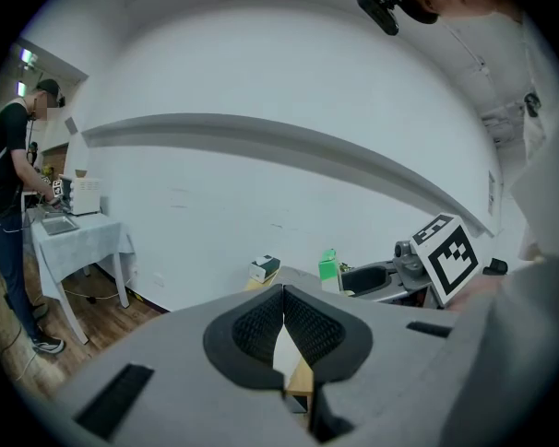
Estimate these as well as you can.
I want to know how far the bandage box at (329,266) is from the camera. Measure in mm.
The depth is 152 mm.
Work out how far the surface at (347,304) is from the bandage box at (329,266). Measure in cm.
They're about 9.0 cm apart.
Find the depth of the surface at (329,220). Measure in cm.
Maybe 76.2 cm.
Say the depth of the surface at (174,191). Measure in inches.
Roughly 28.5 in from the viewpoint.
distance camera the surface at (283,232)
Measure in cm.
77.0 cm or so.
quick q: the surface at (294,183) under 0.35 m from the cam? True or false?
False
